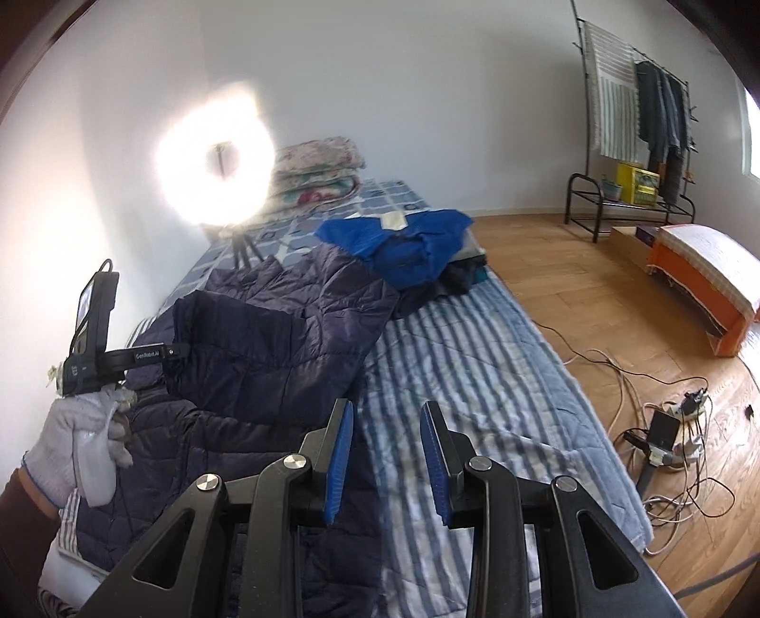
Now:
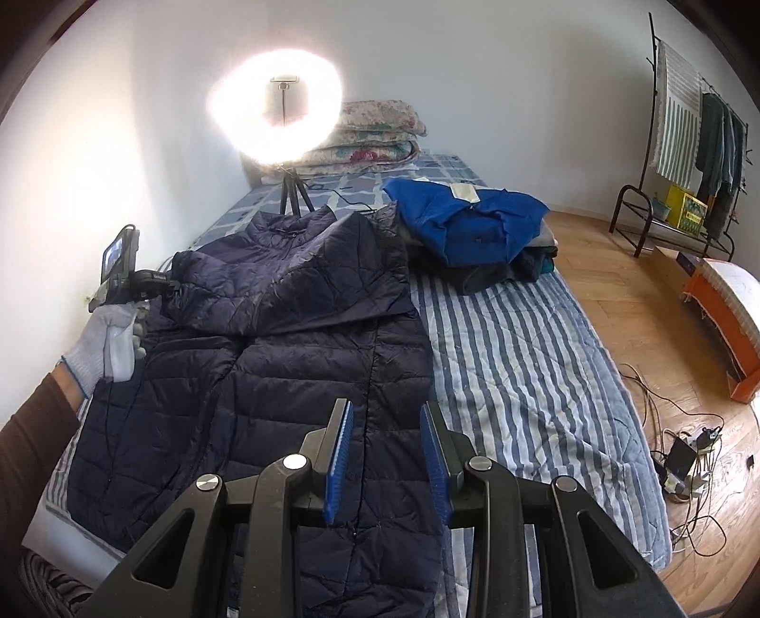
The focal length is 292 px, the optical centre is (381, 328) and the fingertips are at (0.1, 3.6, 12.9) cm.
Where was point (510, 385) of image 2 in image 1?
[442, 395]
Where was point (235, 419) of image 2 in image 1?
[206, 455]
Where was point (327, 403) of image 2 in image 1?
[276, 434]
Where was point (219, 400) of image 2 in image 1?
[192, 442]
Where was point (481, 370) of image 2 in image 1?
[414, 386]
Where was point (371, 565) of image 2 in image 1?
[322, 566]
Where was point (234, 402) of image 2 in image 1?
[203, 442]
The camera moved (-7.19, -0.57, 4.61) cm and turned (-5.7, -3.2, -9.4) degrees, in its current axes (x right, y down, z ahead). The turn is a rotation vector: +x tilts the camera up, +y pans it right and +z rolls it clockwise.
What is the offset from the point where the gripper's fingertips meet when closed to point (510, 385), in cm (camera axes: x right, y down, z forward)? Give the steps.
Same point in image 1: (442, 395)
Lens distortion: too large to triangulate
Estimated depth ≈ 33.4 cm
Right of the camera ≈ 16.2 cm
Down from the camera ≈ 7.2 cm
From the fingertips = (right, down, depth) − fingertips = (16.2, 7.2, 33.4) − (0.1, 3.6, 12.9) = (16.1, 3.6, 20.5) cm
Between the fingers? no
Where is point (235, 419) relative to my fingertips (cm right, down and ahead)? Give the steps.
Same point in image 1: (206, 455)
Lens distortion: too large to triangulate
Estimated depth ≈ 29.5 cm
Right of the camera ≈ -16.8 cm
Down from the camera ≈ 10.5 cm
From the fingertips = (right, down, depth) − fingertips = (-16.8, 10.5, 29.5) − (0.1, 3.6, 12.9) = (-16.9, 6.9, 16.6) cm
Between the fingers? no
